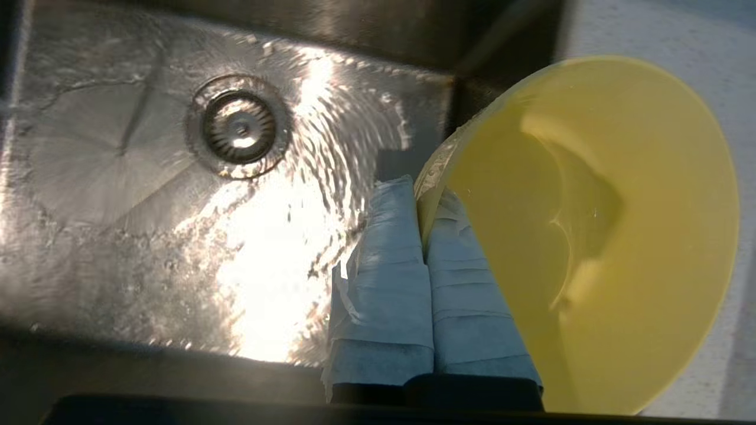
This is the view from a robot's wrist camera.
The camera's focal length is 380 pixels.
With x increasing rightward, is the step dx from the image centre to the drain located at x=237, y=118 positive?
No

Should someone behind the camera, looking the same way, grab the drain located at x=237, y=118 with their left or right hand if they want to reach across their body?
Right

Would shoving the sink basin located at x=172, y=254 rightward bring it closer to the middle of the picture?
Yes

